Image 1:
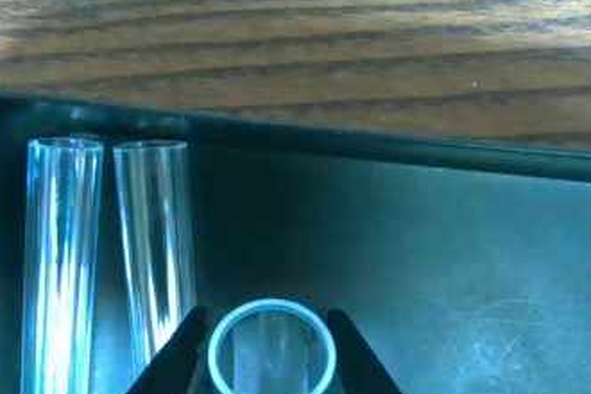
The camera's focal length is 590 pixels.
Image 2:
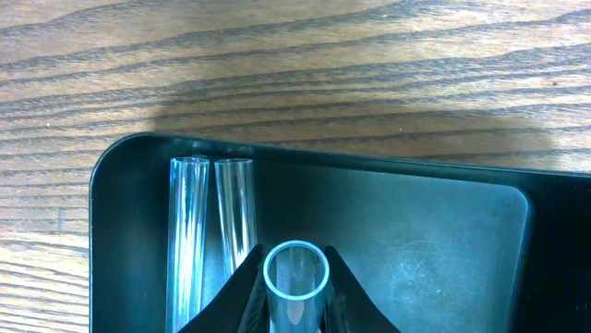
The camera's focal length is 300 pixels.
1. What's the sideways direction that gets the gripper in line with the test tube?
left
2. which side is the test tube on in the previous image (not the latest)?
left
